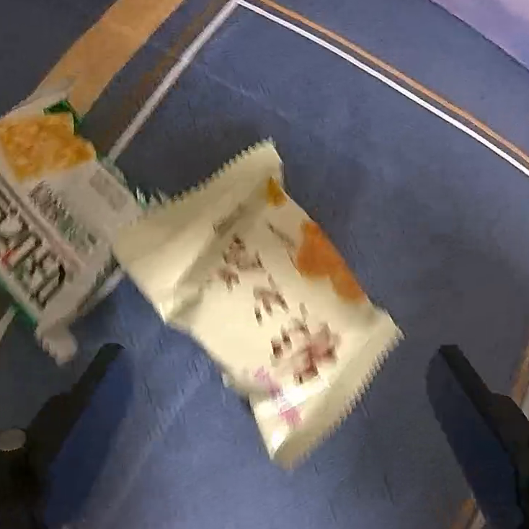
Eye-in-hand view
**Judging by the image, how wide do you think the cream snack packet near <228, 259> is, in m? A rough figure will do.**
0.05 meters

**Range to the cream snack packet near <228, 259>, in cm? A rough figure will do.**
13 centimeters

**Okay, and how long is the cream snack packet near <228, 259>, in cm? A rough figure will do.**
9 centimeters

